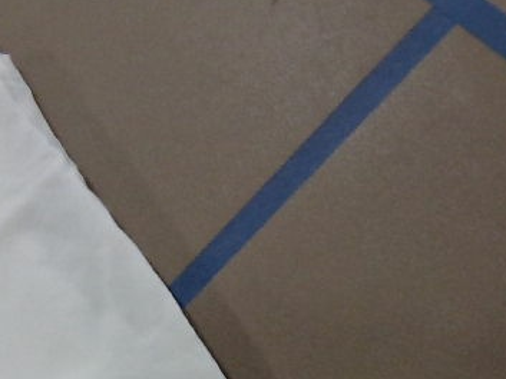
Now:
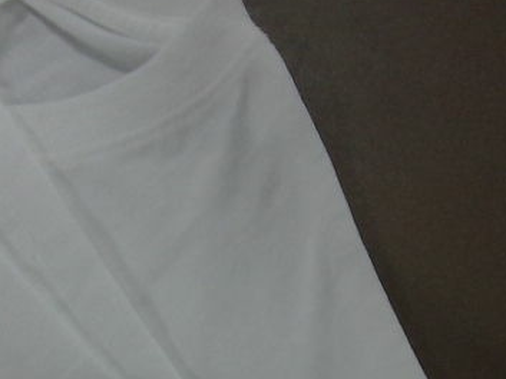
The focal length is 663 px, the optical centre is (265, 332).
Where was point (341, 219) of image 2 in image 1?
out of view
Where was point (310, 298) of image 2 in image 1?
out of view
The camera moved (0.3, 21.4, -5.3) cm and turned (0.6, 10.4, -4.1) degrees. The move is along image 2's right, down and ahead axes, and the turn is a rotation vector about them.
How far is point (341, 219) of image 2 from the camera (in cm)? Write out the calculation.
Match in image 1: out of view, so can't triangulate
Depth ≈ 19.7 cm
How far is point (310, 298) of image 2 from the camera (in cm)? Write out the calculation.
Match in image 1: out of view, so can't triangulate
Depth ≈ 19.3 cm
